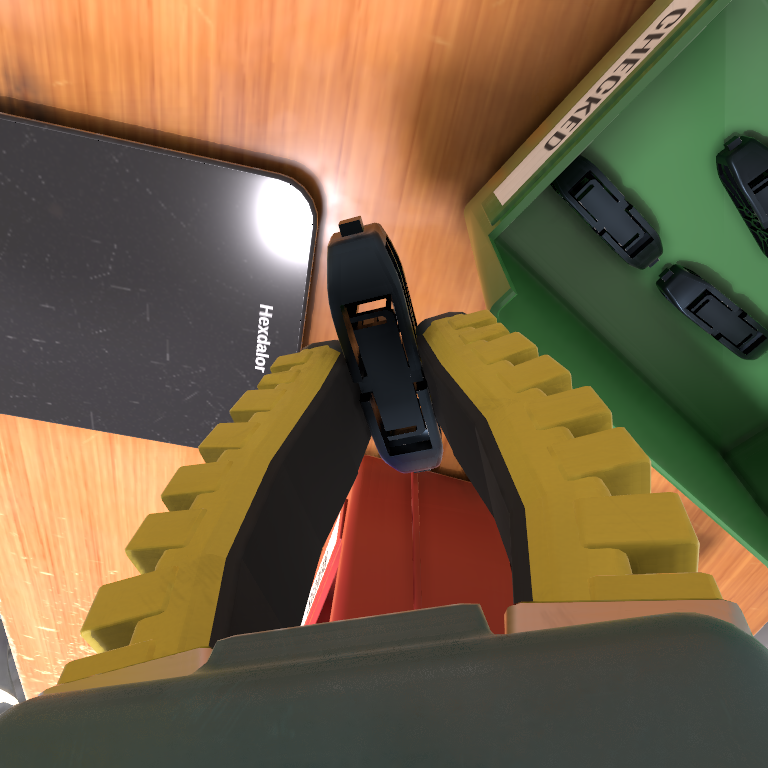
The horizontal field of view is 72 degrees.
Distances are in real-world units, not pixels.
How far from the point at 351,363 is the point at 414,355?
1.6cm

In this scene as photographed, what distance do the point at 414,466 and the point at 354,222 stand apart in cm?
7.0

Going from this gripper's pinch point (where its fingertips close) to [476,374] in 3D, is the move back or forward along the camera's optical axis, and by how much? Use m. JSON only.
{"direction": "back", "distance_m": 0.035}

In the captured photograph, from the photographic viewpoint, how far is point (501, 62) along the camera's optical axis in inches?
8.93

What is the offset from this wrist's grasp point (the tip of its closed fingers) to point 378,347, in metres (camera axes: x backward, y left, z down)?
(0.010, 0.004, -0.009)

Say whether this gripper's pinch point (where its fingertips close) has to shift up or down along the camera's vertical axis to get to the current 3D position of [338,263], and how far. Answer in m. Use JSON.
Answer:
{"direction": "up", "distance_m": 0.027}

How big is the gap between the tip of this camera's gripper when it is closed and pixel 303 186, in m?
0.142

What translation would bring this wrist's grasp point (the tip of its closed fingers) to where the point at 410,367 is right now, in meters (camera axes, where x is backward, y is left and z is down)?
(0.011, -0.004, -0.004)

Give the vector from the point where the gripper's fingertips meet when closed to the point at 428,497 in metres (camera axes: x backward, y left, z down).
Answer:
(-0.184, -0.025, 0.070)

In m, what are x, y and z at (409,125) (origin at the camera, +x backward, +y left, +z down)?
(-0.241, -0.012, -0.118)

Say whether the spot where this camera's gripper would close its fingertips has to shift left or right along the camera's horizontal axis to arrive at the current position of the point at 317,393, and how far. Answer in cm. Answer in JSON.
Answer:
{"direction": "left", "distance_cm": 1.8}

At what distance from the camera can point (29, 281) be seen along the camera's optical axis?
269 millimetres

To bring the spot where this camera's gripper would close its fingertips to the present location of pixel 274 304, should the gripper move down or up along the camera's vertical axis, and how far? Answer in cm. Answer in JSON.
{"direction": "up", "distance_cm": 4.1}

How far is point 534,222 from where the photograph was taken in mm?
258

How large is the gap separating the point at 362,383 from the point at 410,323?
0.072 feet

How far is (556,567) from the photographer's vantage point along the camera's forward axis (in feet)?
0.210

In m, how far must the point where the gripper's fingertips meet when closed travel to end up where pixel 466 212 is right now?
0.138

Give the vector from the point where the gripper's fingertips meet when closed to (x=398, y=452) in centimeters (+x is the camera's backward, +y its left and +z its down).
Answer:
(-0.6, -0.1, 1.9)

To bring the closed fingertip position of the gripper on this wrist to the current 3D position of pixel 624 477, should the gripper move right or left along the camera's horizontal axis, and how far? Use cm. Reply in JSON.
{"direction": "right", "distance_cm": 3.2}

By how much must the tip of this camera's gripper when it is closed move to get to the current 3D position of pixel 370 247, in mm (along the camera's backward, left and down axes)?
(20, 6, -31)
